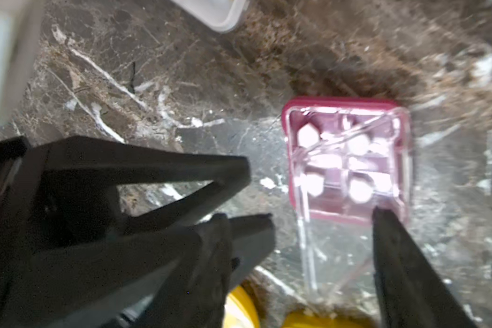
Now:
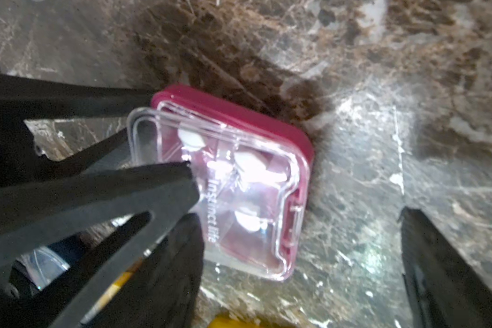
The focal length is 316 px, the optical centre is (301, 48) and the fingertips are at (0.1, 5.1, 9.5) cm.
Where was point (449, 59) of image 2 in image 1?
out of view
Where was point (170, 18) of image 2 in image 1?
[323, 55]
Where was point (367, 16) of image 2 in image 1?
[480, 69]
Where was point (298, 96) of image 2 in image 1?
[417, 119]
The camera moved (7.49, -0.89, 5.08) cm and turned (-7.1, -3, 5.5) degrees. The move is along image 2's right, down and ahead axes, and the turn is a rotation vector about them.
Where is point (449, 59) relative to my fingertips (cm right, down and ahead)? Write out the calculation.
In image 1: out of view, so can't triangulate
Depth by eye ~ 9.5 cm
Right of the camera = (x - centre x) * depth / focal length = (449 - 301) * 9.5 / 316 = 4.4 cm
Down from the camera = (y - centre y) * depth / focal length = (59 - 48) * 9.5 / 316 = 0.3 cm
Offset = (right, down, depth) - fingertips = (4.4, 0.3, 9.5) - (0.1, 5.1, 9.5) = (4.3, -4.8, 0.0) cm
If I closed now, would that point be between the fingertips? no
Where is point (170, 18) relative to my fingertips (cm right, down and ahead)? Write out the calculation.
In image 1: (323, 55)
Lens distortion: small
Corrected for the turn = (323, 55) rotated by (7.1, 3, -5.5) degrees = (339, 13)
Shift in x = 339 - 170 = 169 px
Pixels from centre = 339 - 301 = 38 px
Depth = (focal length * move right - pixels from centre * move ahead) / shift = (316 * 7.49 - 38 * 5.08) / 169 = (2366.84 - 193.04) / 169 = 2173.8 / 169 = 12.9 cm
Right of the camera = (x - centre x) * depth / focal length = (170 - 301) * 12.9 / 316 = -5.3 cm
Down from the camera = (y - centre y) * depth / focal length = (18 - 48) * 12.9 / 316 = -1.2 cm
Offset = (right, down, depth) - fingertips = (-5.3, -1.2, 12.9) - (0.1, 5.1, 9.5) = (-5.4, -6.3, 3.4) cm
If I closed now, would that point be between the fingertips? no
